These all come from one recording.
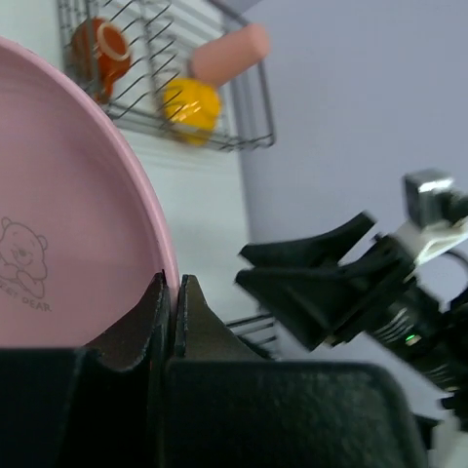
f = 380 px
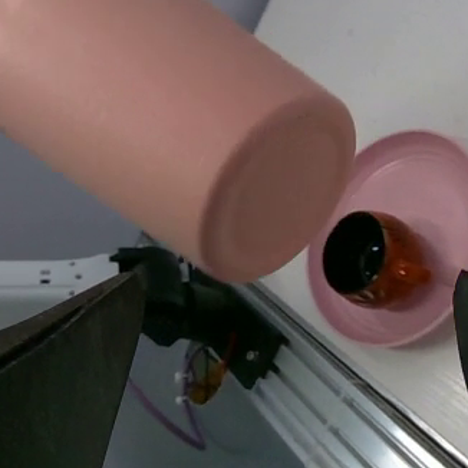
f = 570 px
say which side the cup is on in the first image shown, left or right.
Left
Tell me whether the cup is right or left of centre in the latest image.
Right
